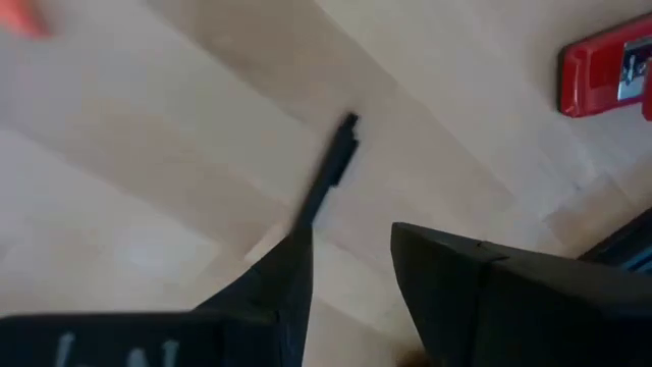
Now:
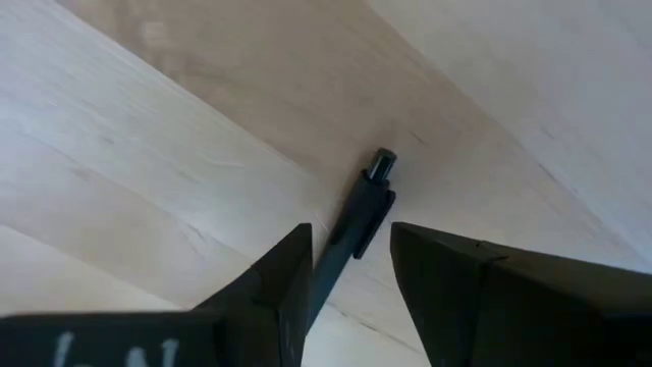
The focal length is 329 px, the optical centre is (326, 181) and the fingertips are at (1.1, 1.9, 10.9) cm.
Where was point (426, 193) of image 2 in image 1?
[378, 141]
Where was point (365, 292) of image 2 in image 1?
[339, 217]
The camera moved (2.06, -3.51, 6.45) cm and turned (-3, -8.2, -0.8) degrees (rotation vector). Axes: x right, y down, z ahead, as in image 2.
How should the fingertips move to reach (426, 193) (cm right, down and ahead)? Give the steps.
Same point in image 1: (378, 141)
Lens distortion: small
Corrected for the turn = (378, 141) rotated by (3, 8.2, 0.8) degrees = (429, 123)
Shift in y = 123 - 193 = -70 px
Pixels from centre = 123 - 181 = -58 px
Depth = (focal length · move down - pixels from centre · move ahead) / shift = (329 · (-3.51) - (-58) · 6.45) / (-70) = (-1154.79 - (-374.1)) / (-70) = -780.69 / (-70) = 11.2 cm
Right of the camera = (x - centre x) · depth / focal length = (426 - 326) · 11.2 / 329 = 3.4 cm
Down from the camera = (y - centre y) · depth / focal length = (193 - 181) · 11.2 / 329 = 0.4 cm
Offset = (right, down, depth) - fingertips = (3.4, 0.4, 11.2) - (1.1, 1.9, 10.9) = (2.3, -1.5, 0.3) cm
If I closed now, would that point be between the fingertips? maybe
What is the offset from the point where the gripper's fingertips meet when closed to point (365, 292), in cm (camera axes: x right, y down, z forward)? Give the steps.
Same point in image 1: (339, 217)
Lens distortion: small
Corrected for the turn = (339, 217) rotated by (3, 8.2, 0.8) degrees = (386, 201)
Shift in y = 201 - 292 = -91 px
Pixels from centre = 201 - 181 = 20 px
Depth = (focal length · move down - pixels from centre · move ahead) / shift = (329 · (-3.51) - 20 · 6.45) / (-91) = (-1154.79 - 129) / (-91) = -1283.79 / (-91) = 14.1 cm
Right of the camera = (x - centre x) · depth / focal length = (365 - 326) · 14.1 / 329 = 1.7 cm
Down from the camera = (y - centre y) · depth / focal length = (292 - 181) · 14.1 / 329 = 4.8 cm
Offset = (right, down, depth) - fingertips = (1.7, 4.8, 14.1) - (1.1, 1.9, 10.9) = (0.6, 2.9, 3.2) cm
If I closed now, would that point be between the fingertips? no
